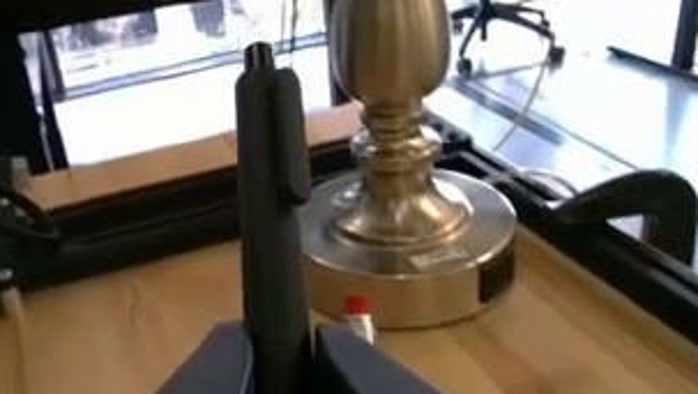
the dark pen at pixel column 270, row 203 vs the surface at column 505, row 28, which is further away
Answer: From the camera's viewpoint, the farther of the dark pen at pixel column 270, row 203 and the surface at column 505, row 28 is the surface at column 505, row 28.
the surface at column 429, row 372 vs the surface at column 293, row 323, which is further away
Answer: From the camera's viewpoint, the farther of the surface at column 429, row 372 and the surface at column 293, row 323 is the surface at column 429, row 372.
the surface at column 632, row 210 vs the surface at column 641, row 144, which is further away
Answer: From the camera's viewpoint, the farther of the surface at column 632, row 210 and the surface at column 641, row 144 is the surface at column 641, row 144.
